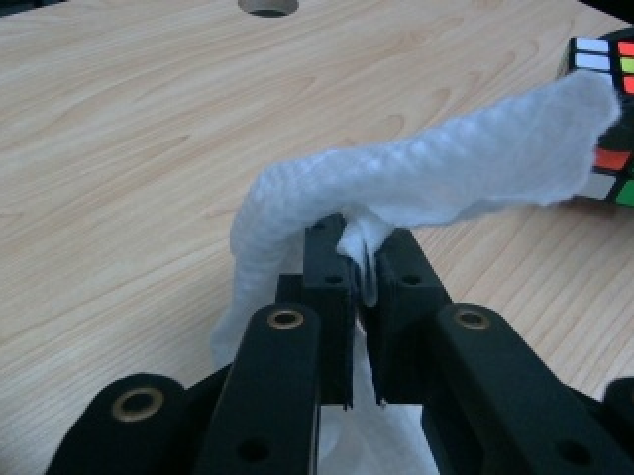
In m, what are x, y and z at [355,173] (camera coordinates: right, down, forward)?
(0.009, -0.015, 0.099)

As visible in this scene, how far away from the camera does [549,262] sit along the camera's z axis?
211mm

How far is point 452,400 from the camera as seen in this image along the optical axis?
0.07m

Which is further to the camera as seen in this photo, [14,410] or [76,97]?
[76,97]

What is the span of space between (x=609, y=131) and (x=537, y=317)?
0.276ft

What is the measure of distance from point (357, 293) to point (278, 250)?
0.107 feet

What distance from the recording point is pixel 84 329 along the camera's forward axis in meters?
0.17

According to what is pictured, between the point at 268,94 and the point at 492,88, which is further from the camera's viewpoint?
the point at 492,88

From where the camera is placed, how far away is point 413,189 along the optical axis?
3.84 inches

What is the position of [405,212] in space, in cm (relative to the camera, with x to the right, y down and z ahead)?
(2.0, -0.6, 10.0)

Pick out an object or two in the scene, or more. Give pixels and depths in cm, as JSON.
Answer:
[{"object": "crumpled white wipe", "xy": [446, 169], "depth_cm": 9.5}]

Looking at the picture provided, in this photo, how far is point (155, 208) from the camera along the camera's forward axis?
0.694 ft

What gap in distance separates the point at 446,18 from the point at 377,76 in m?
0.11

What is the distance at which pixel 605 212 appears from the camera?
0.23 meters

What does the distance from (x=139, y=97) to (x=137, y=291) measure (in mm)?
139

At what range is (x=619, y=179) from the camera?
199 mm

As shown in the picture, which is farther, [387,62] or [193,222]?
[387,62]

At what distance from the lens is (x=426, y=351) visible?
0.08 meters
